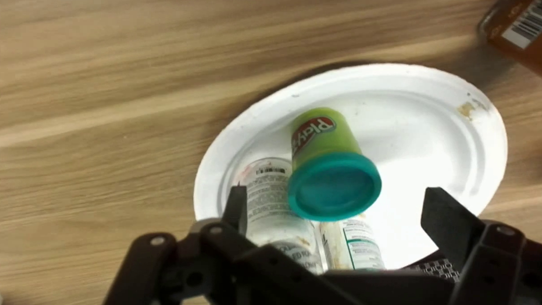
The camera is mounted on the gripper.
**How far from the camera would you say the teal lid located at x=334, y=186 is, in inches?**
7.0 in

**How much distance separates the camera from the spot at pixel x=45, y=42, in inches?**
6.9 in

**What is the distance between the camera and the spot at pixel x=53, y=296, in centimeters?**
33.9 cm

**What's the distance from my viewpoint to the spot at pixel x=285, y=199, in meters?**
0.203 m

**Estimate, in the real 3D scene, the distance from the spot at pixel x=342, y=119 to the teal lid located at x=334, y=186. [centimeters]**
4.7 cm

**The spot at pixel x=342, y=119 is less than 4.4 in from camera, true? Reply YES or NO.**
NO

